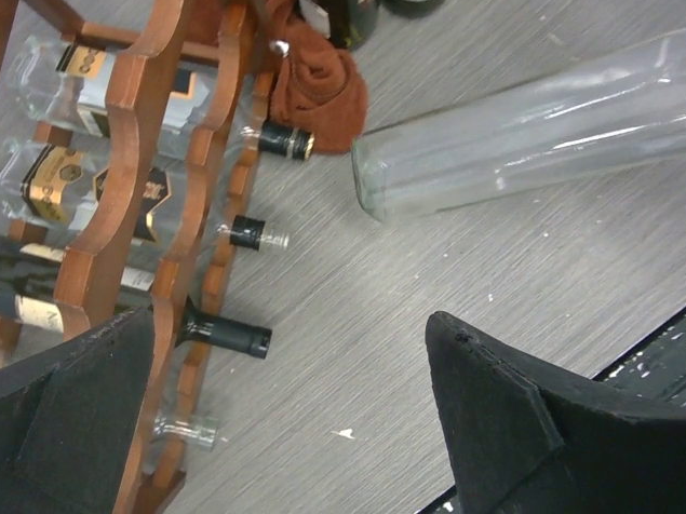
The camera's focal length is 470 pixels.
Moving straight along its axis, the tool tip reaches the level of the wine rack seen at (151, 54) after five inches.
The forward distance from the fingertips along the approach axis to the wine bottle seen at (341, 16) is thirteen inches.
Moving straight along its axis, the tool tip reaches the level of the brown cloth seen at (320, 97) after twelve inches.
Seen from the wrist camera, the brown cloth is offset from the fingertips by one inch to the right.
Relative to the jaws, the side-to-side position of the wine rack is three inches to the left.
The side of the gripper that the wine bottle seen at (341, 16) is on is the right.
